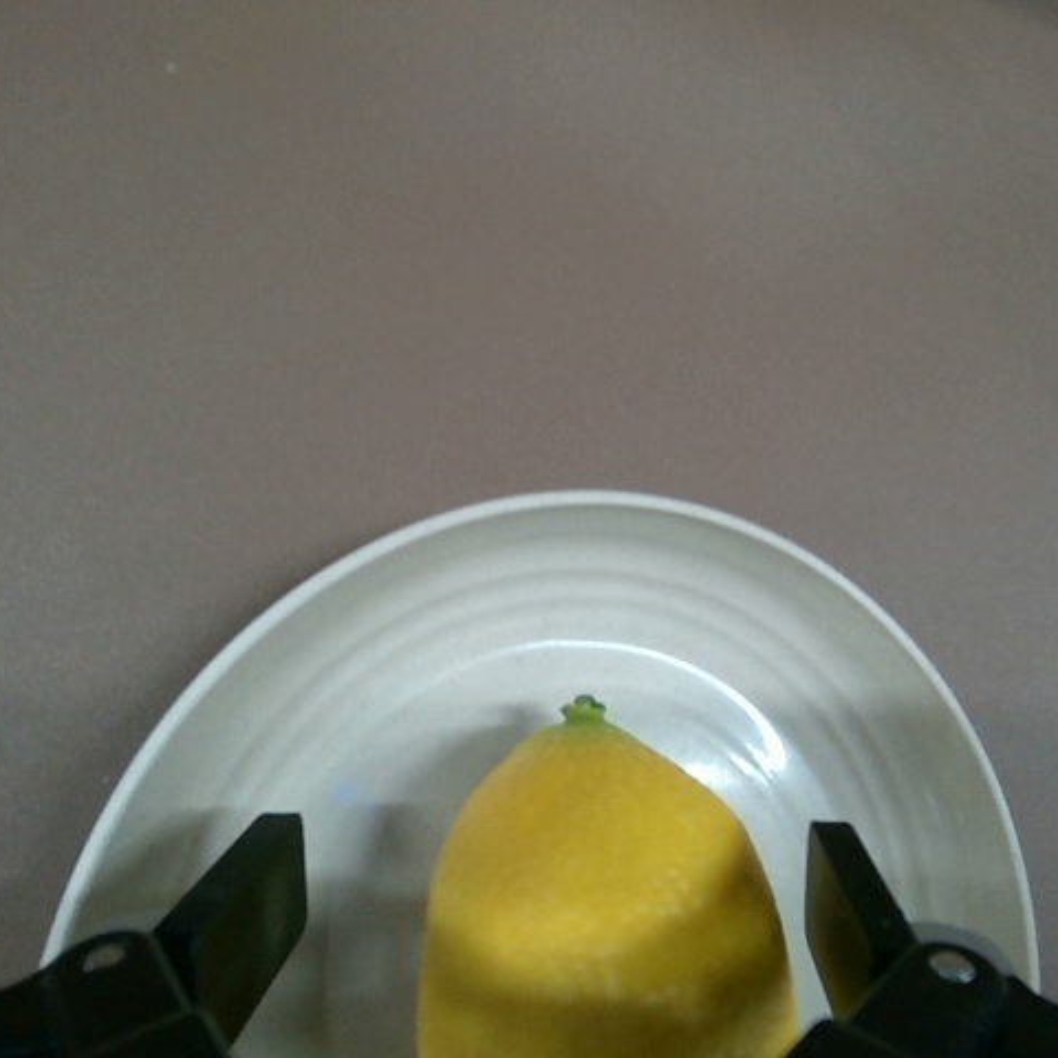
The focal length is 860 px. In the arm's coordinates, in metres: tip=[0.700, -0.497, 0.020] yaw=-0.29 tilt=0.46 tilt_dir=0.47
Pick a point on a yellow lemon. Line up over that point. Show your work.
Yellow lemon: at (605, 902)
Spot straight below the gripper: (557, 861)
Error right in the picture ≈ -0.004 m
Error up in the picture ≈ 0.000 m
Picture right, in the arm's axes = (cos(yaw), sin(yaw)) = (cos(-0.29), sin(-0.29)) = (0.958, -0.286)
Picture up, in the arm's axes = (-sin(yaw), cos(yaw)) = (0.286, 0.958)
Move = error right × picture right + error up × picture up = -0.004 × (0.958, -0.286) + 0.000 × (0.286, 0.958) = (-0.004, 0.001) m
Target = tip + move = (0.700, -0.497) + (-0.004, 0.001) = (0.696, -0.496) m
Length of the move = √((-0.004)² + 0.001²) = 0.004 m
Lined up before moving (within 0.02 m)? 0.004 < 0.02, so yes
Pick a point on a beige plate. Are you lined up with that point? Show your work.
Beige plate: at (558, 510)
Spot straight below the gripper: (557, 861)
Error right in the picture ≈ -0.001 m
Error up in the picture ≈ 0.069 m
Picture right, in the arm's axes = (cos(yaw), sin(yaw)) = (cos(-0.29), sin(-0.29)) = (0.958, -0.286)
Picture up, in the arm's axes = (-sin(yaw), cos(yaw)) = (0.286, 0.958)
Move = error right × picture right + error up × picture up = -0.001 × (0.958, -0.286) + 0.069 × (0.286, 0.958) = (0.019, 0.066) m
Target = tip + move = (0.700, -0.497) + (0.019, 0.066) = (0.719, -0.431) m
Length of the move = √(0.019² + 0.066²) = 0.069 m
Lined up (within 0.02 m)? 0.069 ≥ 0.02, so no
